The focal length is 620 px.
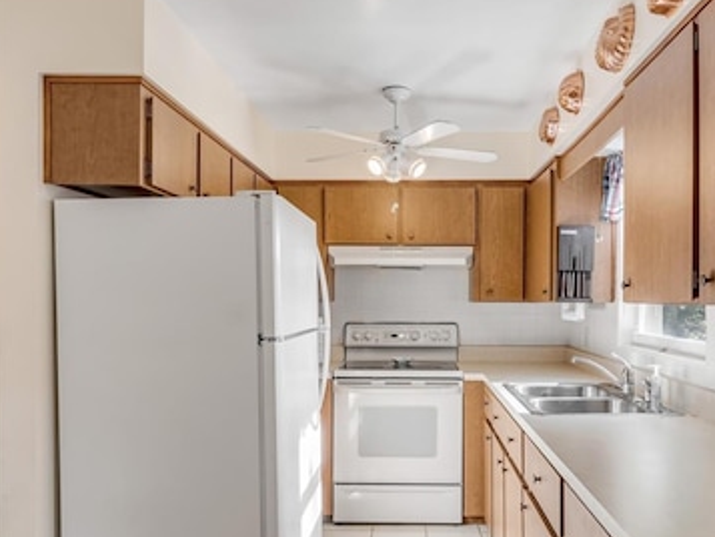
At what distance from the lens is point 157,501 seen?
2.15 m

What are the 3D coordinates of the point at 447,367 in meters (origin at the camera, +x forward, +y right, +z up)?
(3.97, 0.60, -0.65)

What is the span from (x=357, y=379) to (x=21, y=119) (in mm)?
2117

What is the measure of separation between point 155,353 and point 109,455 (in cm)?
38

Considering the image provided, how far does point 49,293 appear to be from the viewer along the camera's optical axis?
2.20m

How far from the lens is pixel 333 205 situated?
13.1ft

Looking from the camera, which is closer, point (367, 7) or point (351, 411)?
point (367, 7)

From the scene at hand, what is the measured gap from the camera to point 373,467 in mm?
3559

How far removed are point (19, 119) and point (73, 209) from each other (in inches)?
13.1

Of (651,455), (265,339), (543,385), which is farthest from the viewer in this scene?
(543,385)

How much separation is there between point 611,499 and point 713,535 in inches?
9.3

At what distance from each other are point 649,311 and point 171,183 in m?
2.26

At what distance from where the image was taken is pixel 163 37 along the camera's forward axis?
2333mm

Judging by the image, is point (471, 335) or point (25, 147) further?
point (471, 335)

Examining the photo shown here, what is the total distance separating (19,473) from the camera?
84.1 inches

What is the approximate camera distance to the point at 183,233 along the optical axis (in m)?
2.19

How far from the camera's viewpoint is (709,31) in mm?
1384

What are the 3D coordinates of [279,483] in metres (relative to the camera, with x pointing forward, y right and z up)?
(2.14, -0.26, -0.75)

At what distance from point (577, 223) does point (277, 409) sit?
6.60ft

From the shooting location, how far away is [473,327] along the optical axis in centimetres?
418

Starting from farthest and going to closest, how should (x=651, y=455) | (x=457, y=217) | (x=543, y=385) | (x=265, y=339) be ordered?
(x=457, y=217) → (x=543, y=385) → (x=265, y=339) → (x=651, y=455)

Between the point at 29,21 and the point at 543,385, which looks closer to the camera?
the point at 29,21

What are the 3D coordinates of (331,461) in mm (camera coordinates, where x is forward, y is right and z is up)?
(3603, -143, -1139)
